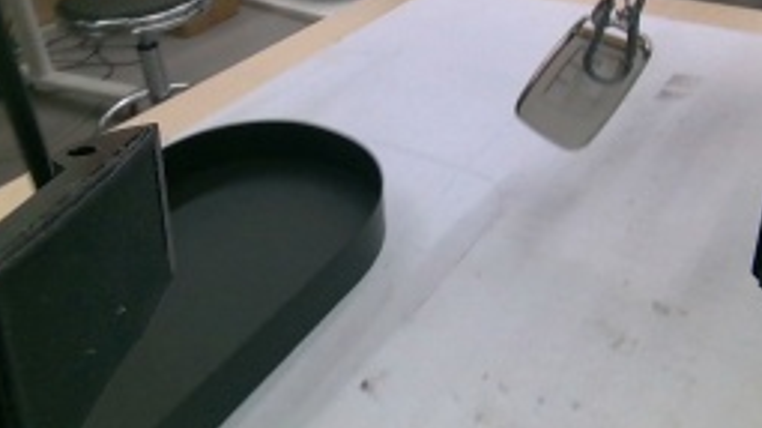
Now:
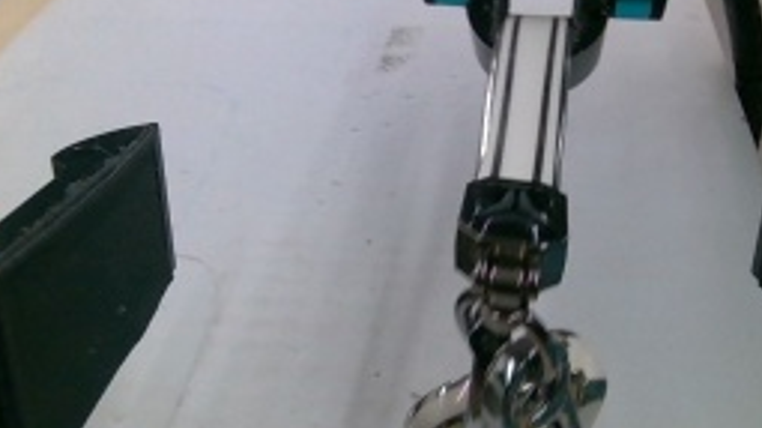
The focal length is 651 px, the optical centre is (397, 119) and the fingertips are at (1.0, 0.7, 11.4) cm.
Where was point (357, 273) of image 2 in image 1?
[618, 218]
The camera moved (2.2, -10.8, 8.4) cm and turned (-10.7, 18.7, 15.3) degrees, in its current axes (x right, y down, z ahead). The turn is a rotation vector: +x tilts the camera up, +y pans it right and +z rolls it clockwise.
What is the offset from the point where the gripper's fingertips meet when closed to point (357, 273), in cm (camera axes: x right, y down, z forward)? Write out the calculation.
In image 1: (618, 218)
Lens distortion: small
With the camera's turn undone = (618, 218) rotated by (10.7, -18.7, -15.3) degrees = (400, 63)
Shift in y = 63 - 273 = -210 px
Pixels from centre = 63 - 119 = -56 px
Depth = (focal length * move down - pixels from centre * move ahead) / shift = (651 * (-10.8) - (-56) * 8.4) / (-210) = (-7030.8 - (-470.4)) / (-210) = -6560.4 / (-210) = 31.2 cm
Right of the camera = (x - centre x) * depth / focal length = (357 - 397) * 31.2 / 651 = -1.9 cm
Down from the camera = (y - centre y) * depth / focal length = (273 - 119) * 31.2 / 651 = 7.4 cm
Offset = (right, down, depth) - fingertips = (-1.9, 7.4, 31.2) - (1.0, 0.7, 11.4) = (-2.9, 6.7, 19.8) cm
If I closed now, would that point be between the fingertips? no
